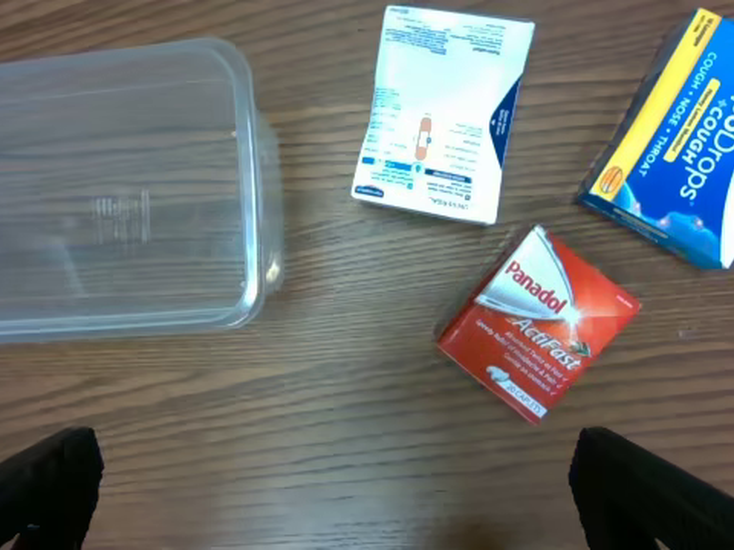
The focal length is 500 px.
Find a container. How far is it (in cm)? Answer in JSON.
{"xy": [63, 193], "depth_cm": 34.1}
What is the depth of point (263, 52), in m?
0.32
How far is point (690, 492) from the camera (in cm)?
6.6
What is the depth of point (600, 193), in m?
0.26
